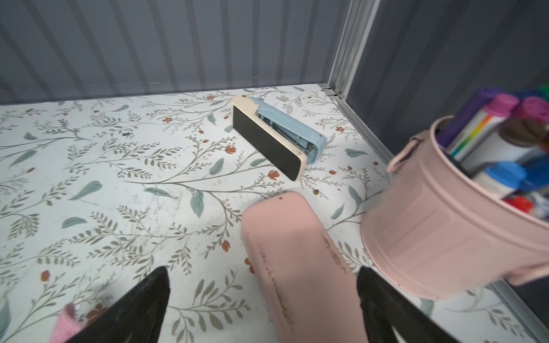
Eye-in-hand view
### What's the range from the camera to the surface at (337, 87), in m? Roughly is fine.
0.47 m

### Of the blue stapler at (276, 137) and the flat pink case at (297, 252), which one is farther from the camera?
the blue stapler

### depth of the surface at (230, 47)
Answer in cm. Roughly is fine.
39 cm

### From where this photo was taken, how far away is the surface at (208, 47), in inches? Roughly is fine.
15 in

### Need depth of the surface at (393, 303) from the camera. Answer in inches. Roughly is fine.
3 in

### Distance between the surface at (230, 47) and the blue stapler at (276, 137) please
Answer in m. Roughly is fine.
0.25 m

